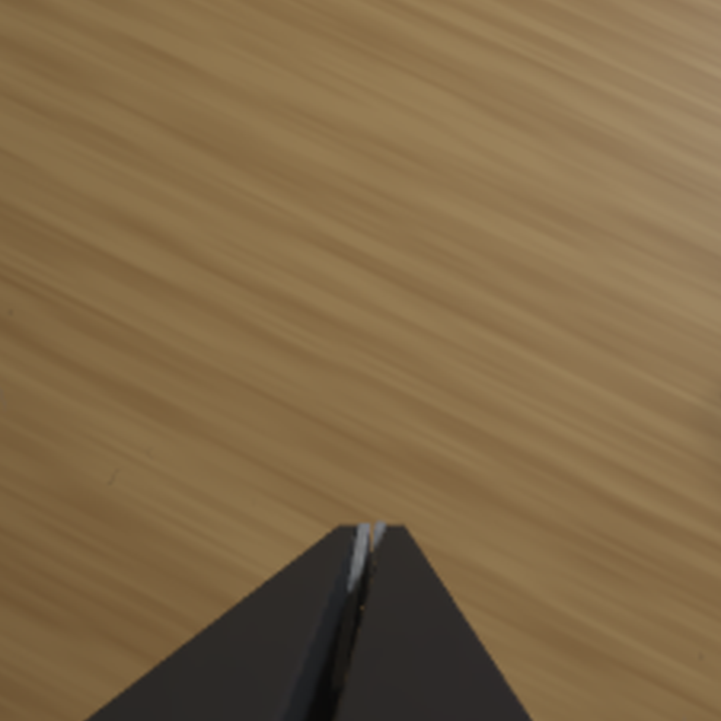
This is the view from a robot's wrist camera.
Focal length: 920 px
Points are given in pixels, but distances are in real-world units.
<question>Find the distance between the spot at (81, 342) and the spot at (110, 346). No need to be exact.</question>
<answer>7mm.</answer>
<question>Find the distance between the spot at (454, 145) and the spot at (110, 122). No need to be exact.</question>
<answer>85mm.</answer>
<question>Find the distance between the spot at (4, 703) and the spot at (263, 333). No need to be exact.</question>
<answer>96mm.</answer>
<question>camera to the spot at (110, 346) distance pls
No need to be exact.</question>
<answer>221mm.</answer>
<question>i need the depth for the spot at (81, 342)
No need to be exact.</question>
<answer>221mm.</answer>
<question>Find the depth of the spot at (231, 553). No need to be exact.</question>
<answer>209mm.</answer>
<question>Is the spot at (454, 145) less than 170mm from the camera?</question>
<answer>No.</answer>
